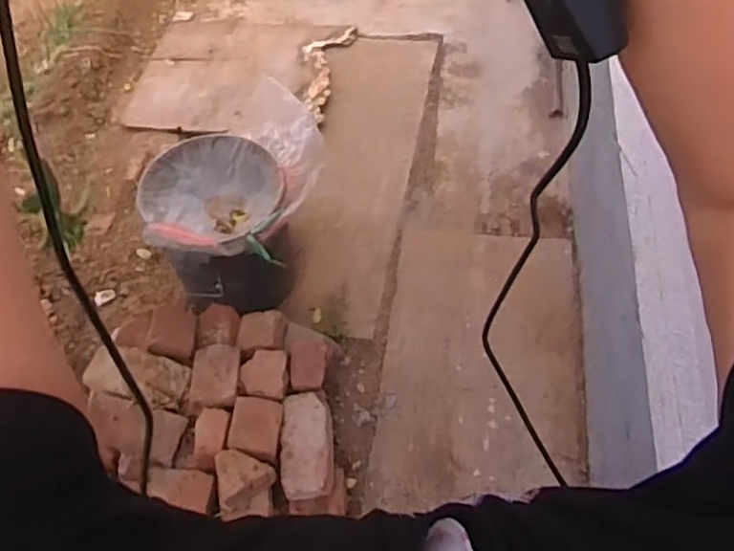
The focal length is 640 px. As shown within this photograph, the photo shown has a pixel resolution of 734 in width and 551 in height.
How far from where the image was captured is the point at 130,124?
239.1 cm

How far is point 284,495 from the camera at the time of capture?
1.50m

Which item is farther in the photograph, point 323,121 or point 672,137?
point 323,121

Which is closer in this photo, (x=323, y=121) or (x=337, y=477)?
(x=337, y=477)

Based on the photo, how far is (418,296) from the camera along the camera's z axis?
1.87 metres

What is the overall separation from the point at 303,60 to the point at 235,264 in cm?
107.6

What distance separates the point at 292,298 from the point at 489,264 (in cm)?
58.6

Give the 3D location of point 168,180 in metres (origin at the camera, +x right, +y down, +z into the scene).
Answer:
(-0.515, -0.247, 1.675)

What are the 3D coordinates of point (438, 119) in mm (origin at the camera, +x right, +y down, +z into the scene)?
(255, -560, 2310)

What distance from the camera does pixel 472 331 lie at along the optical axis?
1.76 m

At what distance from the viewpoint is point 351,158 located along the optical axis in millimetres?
2246

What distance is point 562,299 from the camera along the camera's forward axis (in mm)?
1776

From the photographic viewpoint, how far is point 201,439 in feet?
4.94

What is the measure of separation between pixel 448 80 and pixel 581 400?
4.328 feet

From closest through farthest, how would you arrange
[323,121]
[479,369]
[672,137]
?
[672,137] → [479,369] → [323,121]

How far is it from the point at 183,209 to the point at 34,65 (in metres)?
1.38

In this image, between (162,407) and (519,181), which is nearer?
(162,407)

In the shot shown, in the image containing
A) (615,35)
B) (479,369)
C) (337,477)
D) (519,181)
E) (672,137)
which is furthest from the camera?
(519,181)

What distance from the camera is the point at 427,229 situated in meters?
2.00

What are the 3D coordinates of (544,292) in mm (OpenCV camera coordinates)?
(495, 47, 1798)

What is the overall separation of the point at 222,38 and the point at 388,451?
6.204 feet

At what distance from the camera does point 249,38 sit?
2.62 m

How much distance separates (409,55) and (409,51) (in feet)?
0.09
